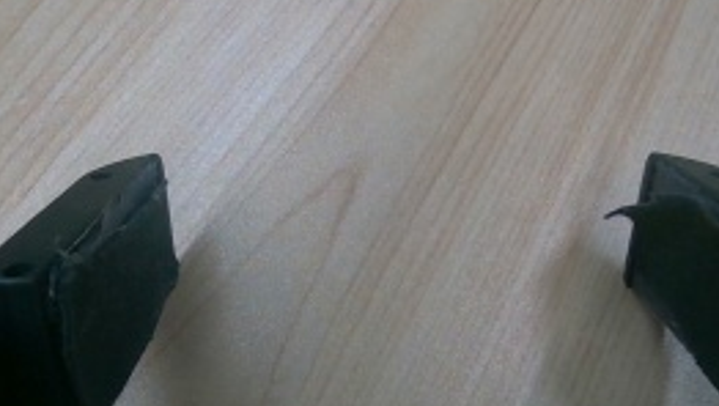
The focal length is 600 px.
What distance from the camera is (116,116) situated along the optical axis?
0.116 meters

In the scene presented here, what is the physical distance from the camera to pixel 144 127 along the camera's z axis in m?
0.115

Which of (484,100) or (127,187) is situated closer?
(127,187)

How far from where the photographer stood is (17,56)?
0.122m

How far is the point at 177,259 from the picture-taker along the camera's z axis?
102 mm

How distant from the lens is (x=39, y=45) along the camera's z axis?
0.405 feet

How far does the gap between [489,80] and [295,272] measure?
55 mm

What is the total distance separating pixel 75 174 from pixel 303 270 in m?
0.047

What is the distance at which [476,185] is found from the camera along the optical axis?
4.32 inches

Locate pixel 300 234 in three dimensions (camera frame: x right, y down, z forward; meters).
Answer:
(-0.010, 0.006, 0.105)

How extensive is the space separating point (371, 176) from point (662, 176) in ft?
0.159

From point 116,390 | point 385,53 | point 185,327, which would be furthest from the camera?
point 385,53

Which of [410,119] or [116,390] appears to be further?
[410,119]

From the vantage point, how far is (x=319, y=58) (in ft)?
0.400

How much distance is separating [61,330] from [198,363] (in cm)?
3.8

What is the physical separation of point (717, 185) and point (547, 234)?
0.108 ft

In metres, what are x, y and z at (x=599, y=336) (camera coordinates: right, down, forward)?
(0.040, 0.022, 0.098)

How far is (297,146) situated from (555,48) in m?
0.058

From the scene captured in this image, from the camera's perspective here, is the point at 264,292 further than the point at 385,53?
No

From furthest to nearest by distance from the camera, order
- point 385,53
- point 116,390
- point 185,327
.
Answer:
point 385,53, point 185,327, point 116,390

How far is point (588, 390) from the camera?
94mm

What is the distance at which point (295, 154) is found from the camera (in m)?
0.112

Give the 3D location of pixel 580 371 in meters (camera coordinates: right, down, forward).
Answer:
(0.035, 0.027, 0.096)
